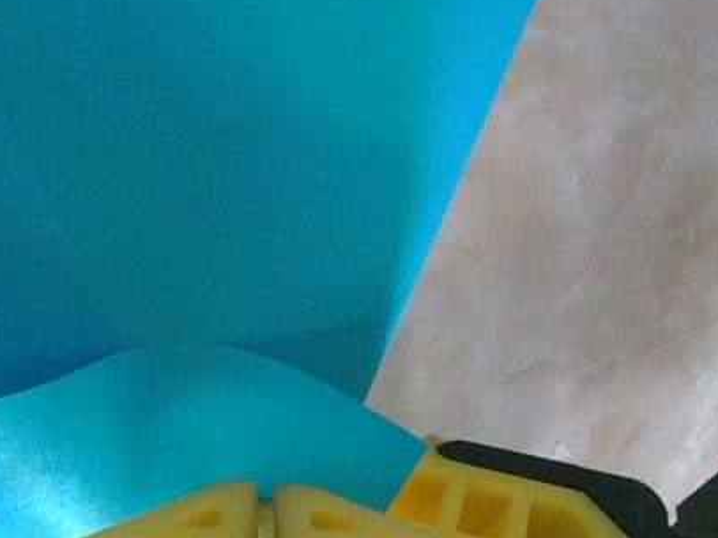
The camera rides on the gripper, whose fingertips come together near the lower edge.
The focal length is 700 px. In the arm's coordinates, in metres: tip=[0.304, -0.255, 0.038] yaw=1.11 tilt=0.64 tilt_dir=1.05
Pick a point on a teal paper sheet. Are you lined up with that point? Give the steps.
Teal paper sheet: pixel (98, 122)
Spot straight below the gripper: (200, 446)
Error right in the picture ≈ -0.008 m
Error up in the picture ≈ 0.051 m
Picture right, in the arm's axes = (cos(yaw), sin(yaw)) = (cos(1.11), sin(1.11)) = (0.445, 0.896)
Picture up, in the arm's axes = (-sin(yaw), cos(yaw)) = (-0.896, 0.445)
Move = error right × picture right + error up × picture up = -0.008 × (0.445, 0.896) + 0.051 × (-0.896, 0.445) = (-0.049, 0.016) m
Goal = tip + move = (0.304, -0.255) + (-0.049, 0.016) = (0.255, -0.239) m
Distance to move = √((-0.049)² + 0.016²) = 0.052 m
Lined up (within 0.02 m)? 0.052 ≥ 0.02, so no
